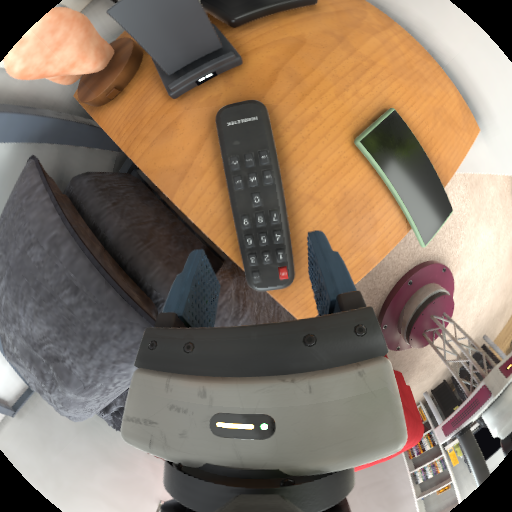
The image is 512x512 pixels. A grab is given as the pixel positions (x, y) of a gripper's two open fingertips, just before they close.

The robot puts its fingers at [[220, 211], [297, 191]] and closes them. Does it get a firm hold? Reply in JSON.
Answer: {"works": true}

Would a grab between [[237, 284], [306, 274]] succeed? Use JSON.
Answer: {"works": false, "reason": "off_balance"}

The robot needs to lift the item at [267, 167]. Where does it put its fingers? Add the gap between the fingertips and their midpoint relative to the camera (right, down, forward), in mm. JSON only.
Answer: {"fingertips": [[220, 202], [296, 189]], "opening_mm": 68, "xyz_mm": [1, -52, 162]}

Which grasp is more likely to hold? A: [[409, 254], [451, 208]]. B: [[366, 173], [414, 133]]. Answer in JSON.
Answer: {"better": "B", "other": "off_balance"}

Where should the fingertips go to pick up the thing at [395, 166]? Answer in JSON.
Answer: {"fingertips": [[387, 205], [430, 156]]}

